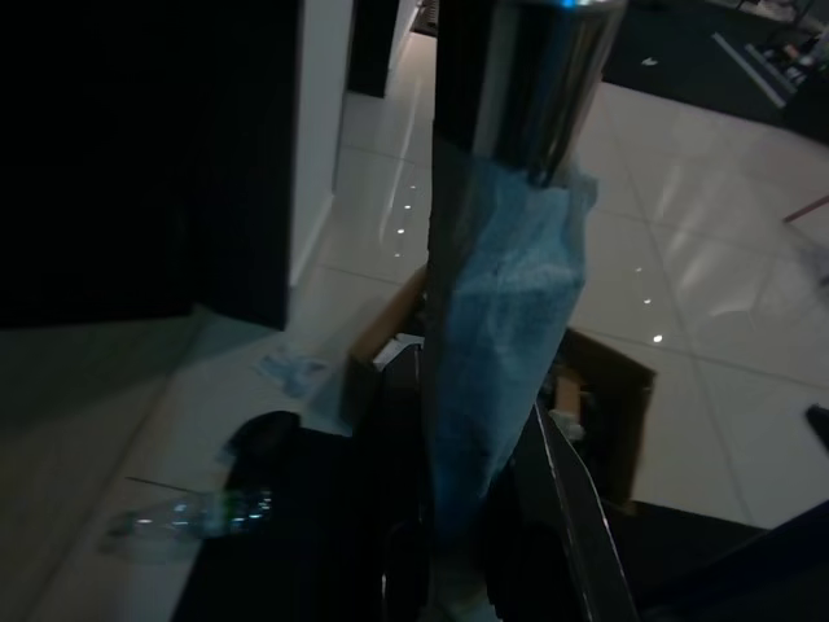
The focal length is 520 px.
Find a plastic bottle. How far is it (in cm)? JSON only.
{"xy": [228, 512], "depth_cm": 71.2}
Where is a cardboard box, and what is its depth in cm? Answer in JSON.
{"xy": [614, 376], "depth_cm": 85.8}
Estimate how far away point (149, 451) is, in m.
0.767
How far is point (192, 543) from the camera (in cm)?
68.6
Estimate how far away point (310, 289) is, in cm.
101.7
